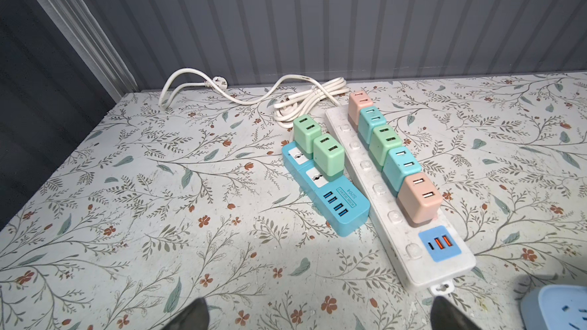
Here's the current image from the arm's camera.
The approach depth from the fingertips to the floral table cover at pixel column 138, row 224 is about 19.5 centimetres.
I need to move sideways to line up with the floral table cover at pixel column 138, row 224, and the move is 24.8 centimetres left.
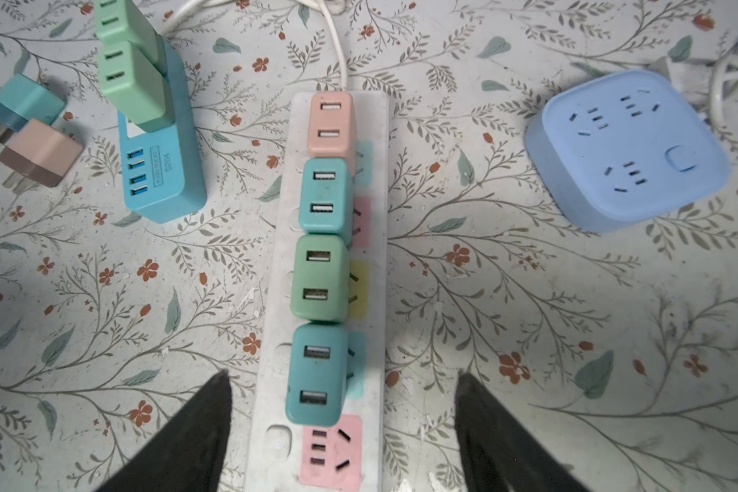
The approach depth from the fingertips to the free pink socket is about 3.4 centimetres.
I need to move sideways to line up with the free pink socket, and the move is 0.5 centimetres left.
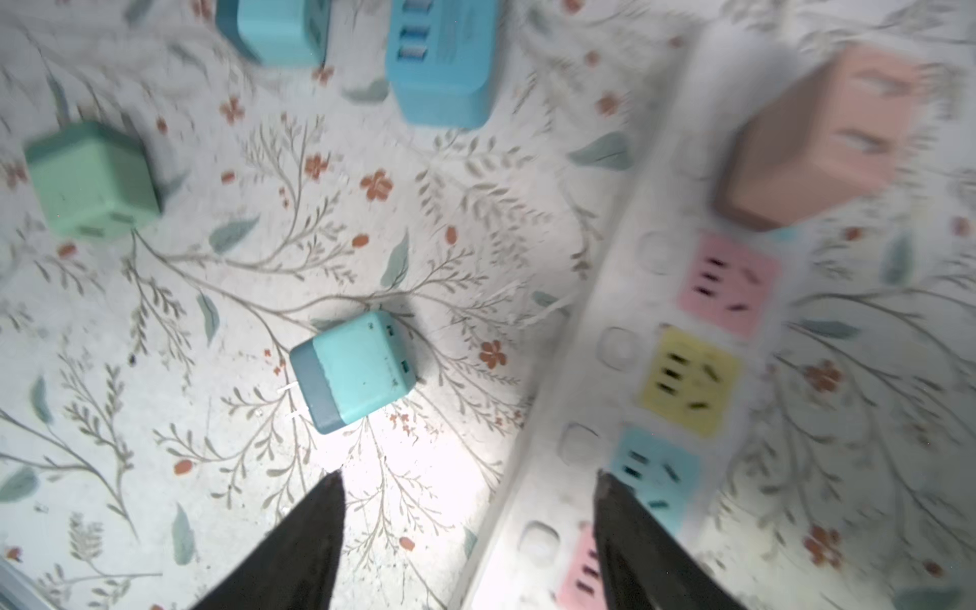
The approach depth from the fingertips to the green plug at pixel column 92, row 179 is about 11.4 centimetres.
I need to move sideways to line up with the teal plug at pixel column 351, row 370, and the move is 5.2 centimetres left.
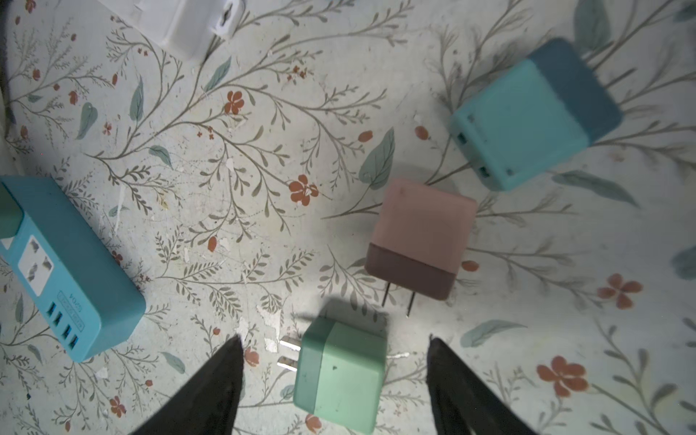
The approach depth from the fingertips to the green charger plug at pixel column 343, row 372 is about 1.6 centimetres.
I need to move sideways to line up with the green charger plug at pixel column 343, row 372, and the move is 0.5 centimetres right.
